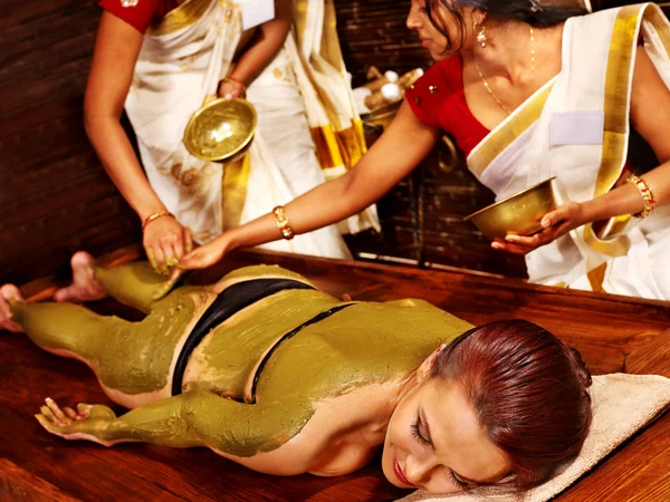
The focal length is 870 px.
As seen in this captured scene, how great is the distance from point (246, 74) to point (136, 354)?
46.6 inches

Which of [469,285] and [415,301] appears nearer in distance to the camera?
[415,301]

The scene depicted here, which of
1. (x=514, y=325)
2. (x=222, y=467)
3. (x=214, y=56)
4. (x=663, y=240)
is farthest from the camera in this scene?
(x=214, y=56)

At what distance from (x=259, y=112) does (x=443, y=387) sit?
1.81 meters

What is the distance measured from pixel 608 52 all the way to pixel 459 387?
1.13 meters

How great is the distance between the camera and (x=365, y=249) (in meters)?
3.33

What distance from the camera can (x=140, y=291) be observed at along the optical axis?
93.2 inches

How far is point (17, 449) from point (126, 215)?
148 cm

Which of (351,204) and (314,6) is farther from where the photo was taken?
(314,6)

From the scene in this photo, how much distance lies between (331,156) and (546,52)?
107cm

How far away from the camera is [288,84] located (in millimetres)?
2965

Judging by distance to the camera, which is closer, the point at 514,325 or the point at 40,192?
the point at 514,325

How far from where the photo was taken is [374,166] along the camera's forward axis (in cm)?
242

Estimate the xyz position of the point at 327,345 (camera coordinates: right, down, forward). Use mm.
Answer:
(-14, 183, 1685)

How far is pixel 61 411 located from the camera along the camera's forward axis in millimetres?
2111

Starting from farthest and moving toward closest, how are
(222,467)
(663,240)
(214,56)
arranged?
(214,56) > (663,240) > (222,467)

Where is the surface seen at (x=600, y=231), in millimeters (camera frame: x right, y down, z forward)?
(714, -53, 2334)

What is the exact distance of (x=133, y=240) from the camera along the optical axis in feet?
11.2

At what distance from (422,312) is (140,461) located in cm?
69

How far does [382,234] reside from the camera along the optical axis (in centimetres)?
329

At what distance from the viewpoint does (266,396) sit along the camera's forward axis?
166 cm

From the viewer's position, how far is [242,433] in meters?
1.63

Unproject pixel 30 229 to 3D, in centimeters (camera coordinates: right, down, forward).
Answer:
(-108, -8, 306)
